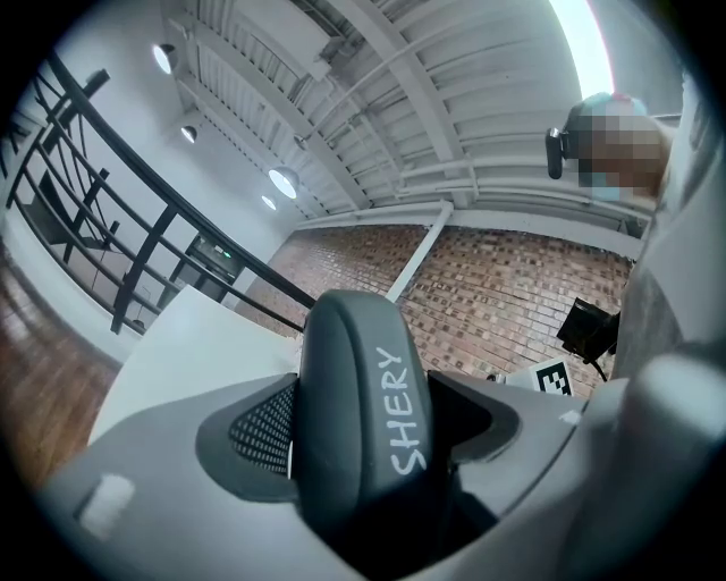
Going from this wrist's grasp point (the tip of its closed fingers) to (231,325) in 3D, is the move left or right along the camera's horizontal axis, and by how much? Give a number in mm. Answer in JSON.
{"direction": "left", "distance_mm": 456}

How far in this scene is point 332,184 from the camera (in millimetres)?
3164

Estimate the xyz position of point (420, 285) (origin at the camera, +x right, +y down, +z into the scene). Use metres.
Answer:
(0.488, -0.031, 1.421)

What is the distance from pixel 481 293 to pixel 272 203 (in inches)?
187.05

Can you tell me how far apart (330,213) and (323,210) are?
0.741 feet

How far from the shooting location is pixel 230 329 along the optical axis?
0.465 meters

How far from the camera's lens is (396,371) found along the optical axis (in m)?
0.082

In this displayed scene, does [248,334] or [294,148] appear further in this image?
[294,148]

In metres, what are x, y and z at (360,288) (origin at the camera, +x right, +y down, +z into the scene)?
(-0.033, -0.002, 1.863)

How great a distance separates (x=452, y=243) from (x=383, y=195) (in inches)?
68.45

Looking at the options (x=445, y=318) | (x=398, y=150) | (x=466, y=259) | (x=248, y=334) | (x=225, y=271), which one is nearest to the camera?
(x=248, y=334)

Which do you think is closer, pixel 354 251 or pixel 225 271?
pixel 354 251

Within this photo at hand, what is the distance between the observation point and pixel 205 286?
399.1 cm

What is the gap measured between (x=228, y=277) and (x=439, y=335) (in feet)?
19.628

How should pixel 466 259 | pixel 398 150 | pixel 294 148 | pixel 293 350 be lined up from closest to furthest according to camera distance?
pixel 293 350 → pixel 466 259 → pixel 398 150 → pixel 294 148

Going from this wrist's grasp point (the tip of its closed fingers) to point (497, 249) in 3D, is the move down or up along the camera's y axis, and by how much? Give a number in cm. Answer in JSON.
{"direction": "up", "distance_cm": 37.5}

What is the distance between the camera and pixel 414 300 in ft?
4.499

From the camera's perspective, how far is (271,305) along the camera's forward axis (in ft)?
9.966

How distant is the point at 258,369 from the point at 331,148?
10.305ft

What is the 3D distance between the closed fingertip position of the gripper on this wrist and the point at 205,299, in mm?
695

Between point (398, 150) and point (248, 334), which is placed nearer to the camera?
point (248, 334)

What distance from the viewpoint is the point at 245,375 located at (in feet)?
1.105

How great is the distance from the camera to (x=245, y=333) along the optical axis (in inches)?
20.50

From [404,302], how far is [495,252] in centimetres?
85.4

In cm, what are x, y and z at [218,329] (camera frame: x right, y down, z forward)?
(-42.7, 12.0, 41.0)

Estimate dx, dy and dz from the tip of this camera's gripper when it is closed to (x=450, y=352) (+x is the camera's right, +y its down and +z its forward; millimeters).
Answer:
(551, 351, 875)

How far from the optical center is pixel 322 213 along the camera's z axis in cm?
442.0
